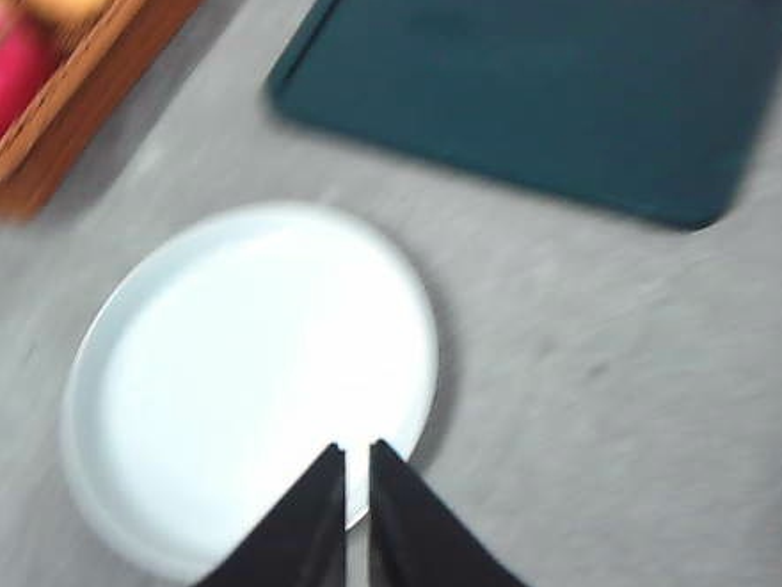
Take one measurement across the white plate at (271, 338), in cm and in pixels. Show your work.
Real size ≈ 18.9 cm
Edges: (62, 445), (433, 320)
Apparent size = √((433 − 62)² + (445 − 320)²) = 391 px
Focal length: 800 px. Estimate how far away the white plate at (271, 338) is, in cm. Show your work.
Depth = focal length × real size / apparent size = 800 × 18.9 / 391 = 38.7 cm
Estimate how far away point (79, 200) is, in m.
0.492
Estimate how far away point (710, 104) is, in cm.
39.6
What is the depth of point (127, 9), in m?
0.466
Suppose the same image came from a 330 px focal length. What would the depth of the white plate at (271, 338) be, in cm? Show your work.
Depth = focal length × real size / apparent size = 330 × 18.9 / 391 = 16.0 cm
